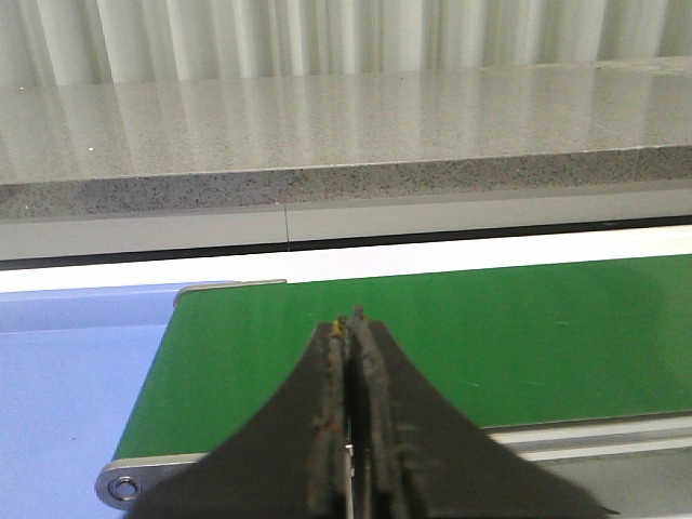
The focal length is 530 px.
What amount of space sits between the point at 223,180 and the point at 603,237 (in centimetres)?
40.8

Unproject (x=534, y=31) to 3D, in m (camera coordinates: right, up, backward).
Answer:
(0.376, 0.407, -1.069)

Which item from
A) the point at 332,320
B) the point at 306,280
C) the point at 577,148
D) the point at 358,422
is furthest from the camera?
the point at 577,148

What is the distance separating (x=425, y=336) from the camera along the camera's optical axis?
1.070ft

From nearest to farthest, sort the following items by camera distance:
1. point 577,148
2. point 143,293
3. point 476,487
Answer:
point 476,487 → point 143,293 → point 577,148

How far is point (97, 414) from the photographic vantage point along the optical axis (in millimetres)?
369

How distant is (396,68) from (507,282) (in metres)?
0.79

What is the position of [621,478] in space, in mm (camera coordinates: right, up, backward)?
(143, -127, -278)

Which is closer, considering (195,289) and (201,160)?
(195,289)

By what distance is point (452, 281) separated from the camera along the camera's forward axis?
0.38m

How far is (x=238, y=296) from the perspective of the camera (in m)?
0.37

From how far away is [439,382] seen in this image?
0.29 m

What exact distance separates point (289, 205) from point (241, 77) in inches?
23.68

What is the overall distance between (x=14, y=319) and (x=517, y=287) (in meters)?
0.41

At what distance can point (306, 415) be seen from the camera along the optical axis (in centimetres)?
7.9

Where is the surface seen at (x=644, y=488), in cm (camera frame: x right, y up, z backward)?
(15.8, -13.4, -28.3)

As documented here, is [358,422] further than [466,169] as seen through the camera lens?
No

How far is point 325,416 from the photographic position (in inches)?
3.08

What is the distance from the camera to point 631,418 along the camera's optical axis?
26.2cm

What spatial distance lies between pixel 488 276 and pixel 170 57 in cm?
90.8

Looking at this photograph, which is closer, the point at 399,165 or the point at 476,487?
the point at 476,487

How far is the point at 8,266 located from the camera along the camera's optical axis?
0.58 m

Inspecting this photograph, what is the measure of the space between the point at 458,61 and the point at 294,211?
0.67 m
